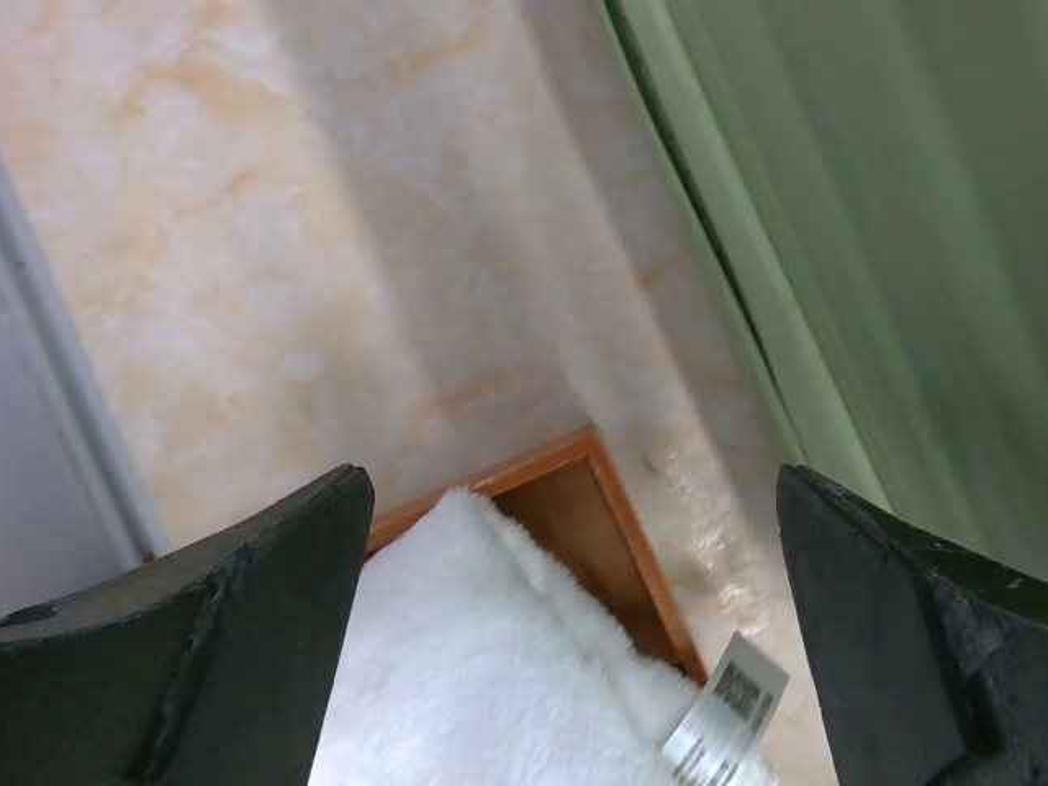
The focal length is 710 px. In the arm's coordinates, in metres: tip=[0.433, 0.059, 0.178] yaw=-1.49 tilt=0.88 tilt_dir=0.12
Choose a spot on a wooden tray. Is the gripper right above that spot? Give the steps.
Wooden tray: at (557, 490)
Where the gripper would land: (586, 449)
Gap right in the picture ≈ -0.014 m
Gap up in the picture ≈ -0.020 m
Picture right, in the arm's axes = (cos(yaw), sin(yaw)) = (cos(-1.49), sin(-1.49)) = (0.081, -0.997)
Picture up, in the arm's axes = (-sin(yaw), cos(yaw)) = (0.997, 0.081)
Move = gap right · picture right + gap up · picture up = -0.014 · (0.081, -0.997) + (-0.020) · (0.997, 0.081) = (-0.021, 0.012) m
Goal = tip + move = (0.433, 0.059) + (-0.021, 0.012) = (0.412, 0.071) m
Distance to move = √((-0.021)² + 0.012²) = 0.024 m
Lined up (within 0.02 m)? 0.024 ≥ 0.02, so no
